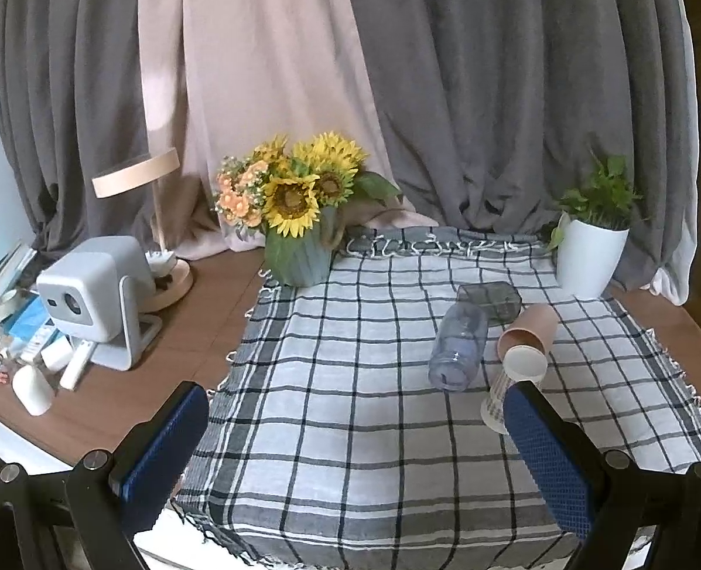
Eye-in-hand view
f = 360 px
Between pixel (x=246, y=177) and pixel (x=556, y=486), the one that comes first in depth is pixel (x=556, y=486).
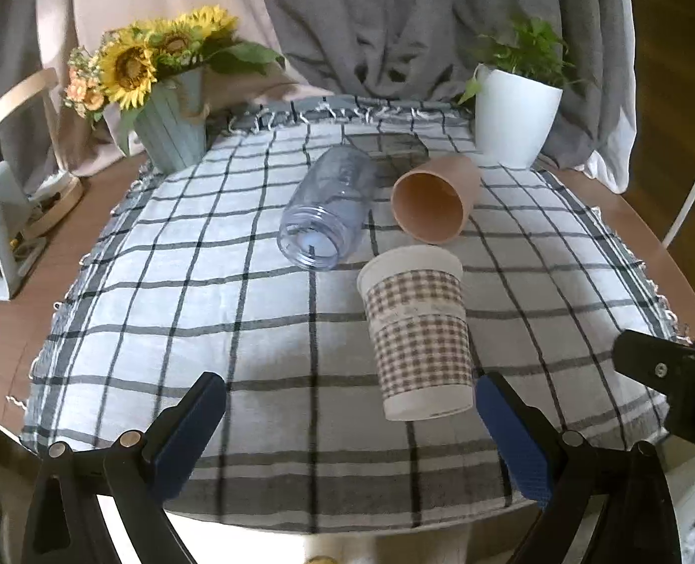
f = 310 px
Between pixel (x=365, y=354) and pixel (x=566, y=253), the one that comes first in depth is pixel (x=365, y=354).
